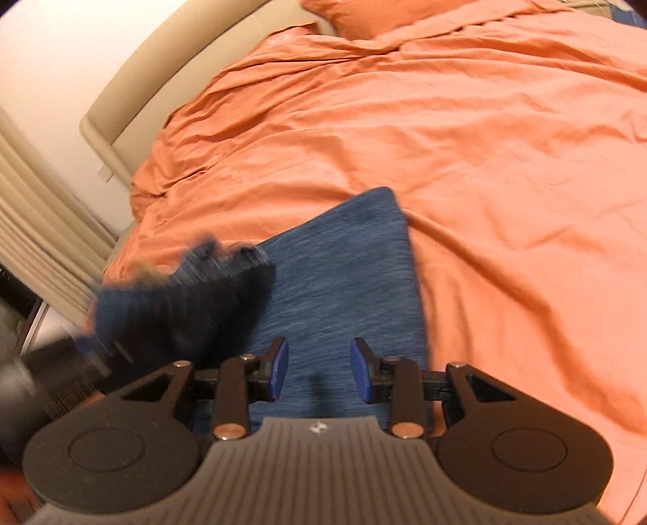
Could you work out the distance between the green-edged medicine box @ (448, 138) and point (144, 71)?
green-edged medicine box not found

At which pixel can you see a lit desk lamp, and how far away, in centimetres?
lit desk lamp not found

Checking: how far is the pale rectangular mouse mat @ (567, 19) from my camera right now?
not in view

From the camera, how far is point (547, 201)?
17.9 centimeters

